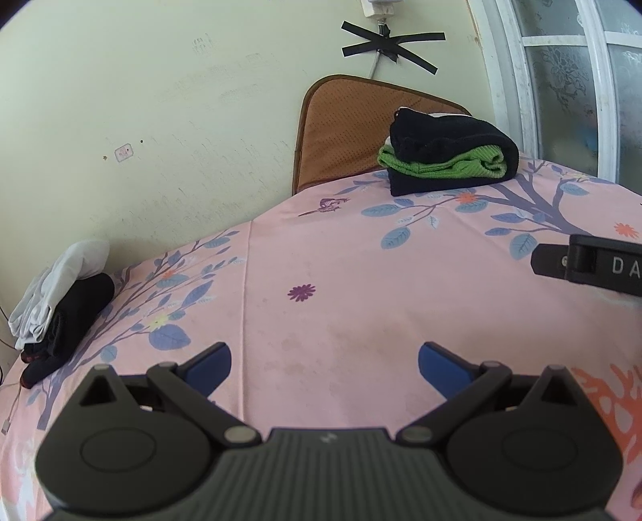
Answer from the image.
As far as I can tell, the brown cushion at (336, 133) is 467 millimetres from the camera.
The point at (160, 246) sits 483 millimetres from the camera.
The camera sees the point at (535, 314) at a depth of 172 millimetres.
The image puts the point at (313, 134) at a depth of 462 millimetres.
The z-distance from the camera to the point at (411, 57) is 435 millimetres.
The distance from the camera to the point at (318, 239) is 342 millimetres.
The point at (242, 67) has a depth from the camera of 385 millimetres.
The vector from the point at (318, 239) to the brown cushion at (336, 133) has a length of 236 millimetres.
